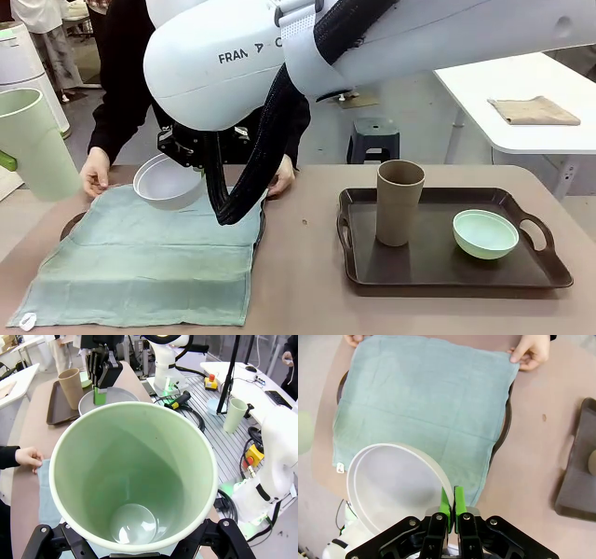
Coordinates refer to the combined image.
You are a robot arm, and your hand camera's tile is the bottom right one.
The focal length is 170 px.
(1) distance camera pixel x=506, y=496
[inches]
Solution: 14.4 inches.
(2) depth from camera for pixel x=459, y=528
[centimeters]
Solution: 9.4 centimeters.
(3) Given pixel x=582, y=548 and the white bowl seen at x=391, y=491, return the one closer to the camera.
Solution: The white bowl seen at x=391, y=491.
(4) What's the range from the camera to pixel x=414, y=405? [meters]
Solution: 0.373 meters.
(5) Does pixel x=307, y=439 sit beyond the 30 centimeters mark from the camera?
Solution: No.
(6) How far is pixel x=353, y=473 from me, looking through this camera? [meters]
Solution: 0.158 meters.
